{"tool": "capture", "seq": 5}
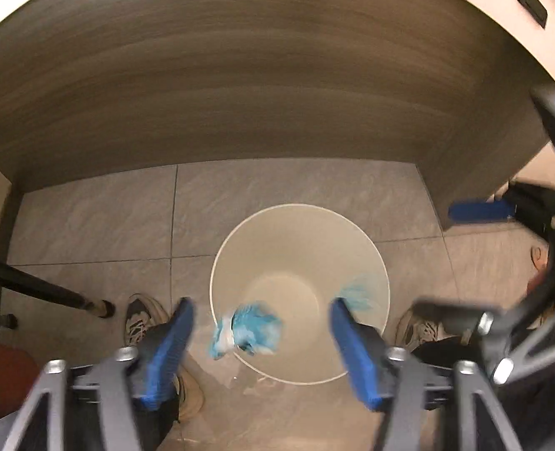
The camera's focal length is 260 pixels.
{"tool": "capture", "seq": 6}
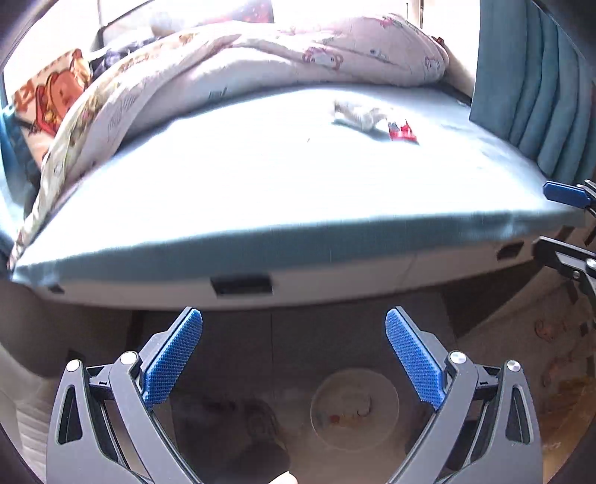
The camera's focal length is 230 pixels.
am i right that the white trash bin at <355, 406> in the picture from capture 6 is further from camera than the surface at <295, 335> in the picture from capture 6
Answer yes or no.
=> No.
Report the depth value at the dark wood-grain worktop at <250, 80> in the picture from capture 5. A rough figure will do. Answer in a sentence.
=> I'd estimate 0.48 m.
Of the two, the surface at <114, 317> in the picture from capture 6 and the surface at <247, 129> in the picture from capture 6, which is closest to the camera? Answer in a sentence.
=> The surface at <247, 129> in the picture from capture 6 is the nearer one.
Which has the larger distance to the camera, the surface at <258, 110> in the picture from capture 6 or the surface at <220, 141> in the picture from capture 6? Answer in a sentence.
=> The surface at <258, 110> in the picture from capture 6 is deeper.
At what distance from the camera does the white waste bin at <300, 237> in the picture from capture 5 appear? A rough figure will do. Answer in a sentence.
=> It's 0.43 m away.
